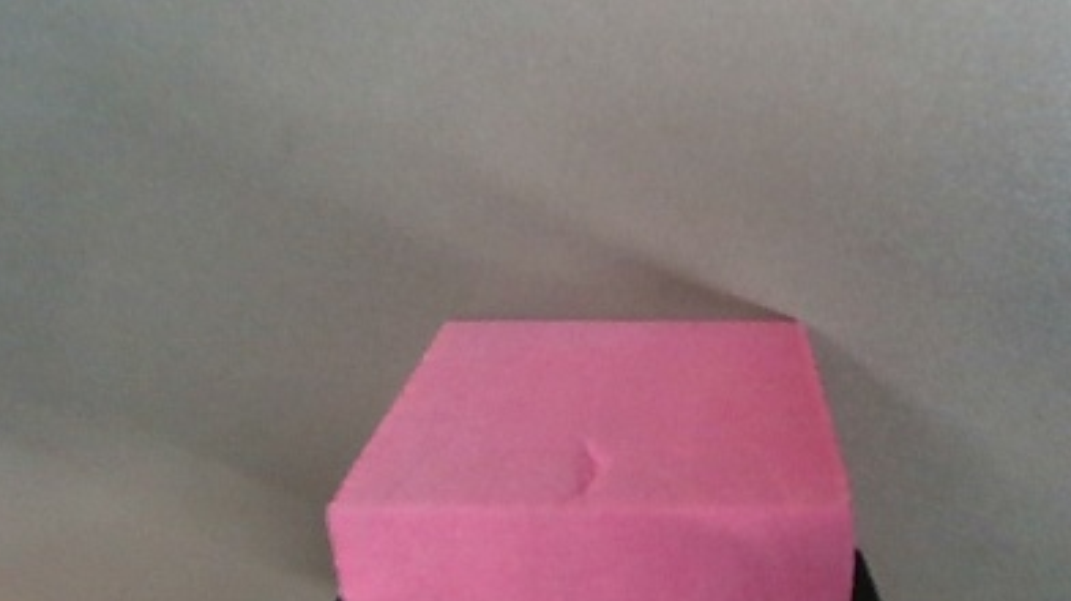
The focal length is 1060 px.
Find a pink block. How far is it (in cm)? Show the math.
Position in the image: (596, 523)
Endpoints: (342, 596), (848, 596)
Apparent size = 848 - 342 = 506 px
Real size ≈ 5.8 cm
Distance from the camera = focal length · real size / apparent size = 1060 · 5.8 / 506 = 12.2 cm
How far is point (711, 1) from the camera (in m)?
0.163
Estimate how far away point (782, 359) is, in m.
0.158
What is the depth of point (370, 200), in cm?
17.3
